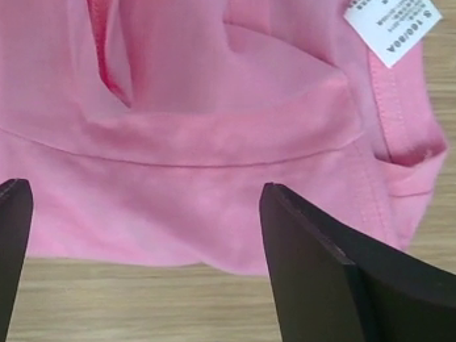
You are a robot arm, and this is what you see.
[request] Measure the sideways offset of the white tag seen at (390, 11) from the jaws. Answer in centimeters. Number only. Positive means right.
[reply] 10.2
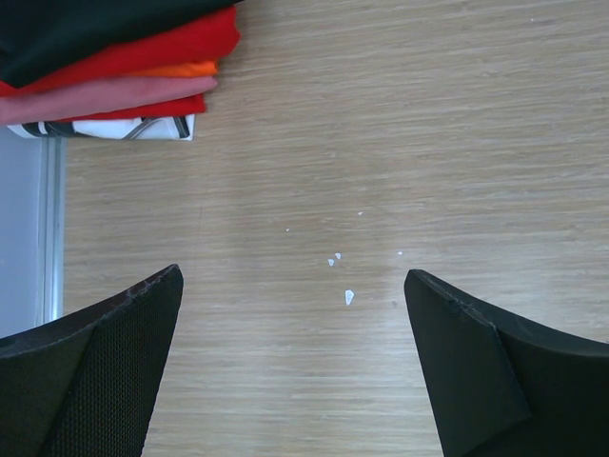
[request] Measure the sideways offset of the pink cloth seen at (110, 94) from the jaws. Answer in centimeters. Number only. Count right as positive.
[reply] -19.6
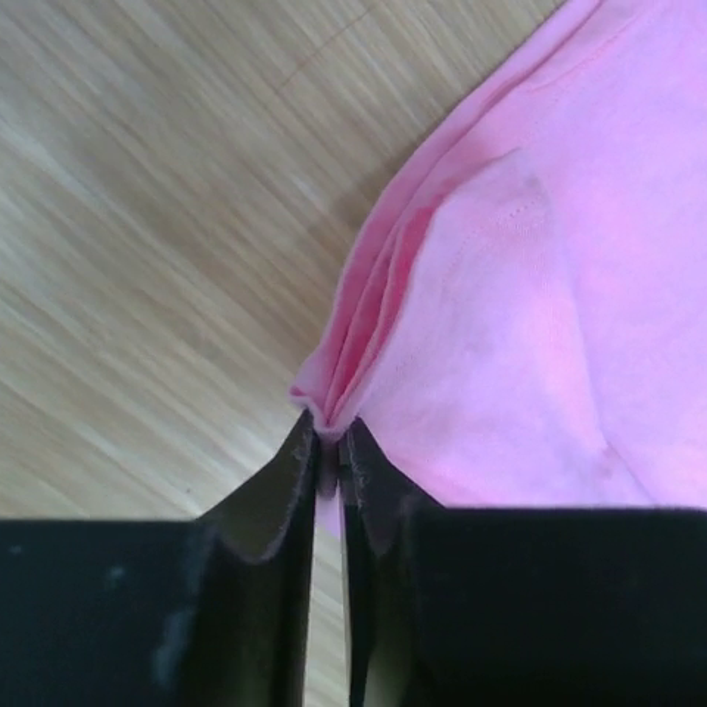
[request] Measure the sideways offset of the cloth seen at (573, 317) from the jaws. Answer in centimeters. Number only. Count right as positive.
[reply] 9.5
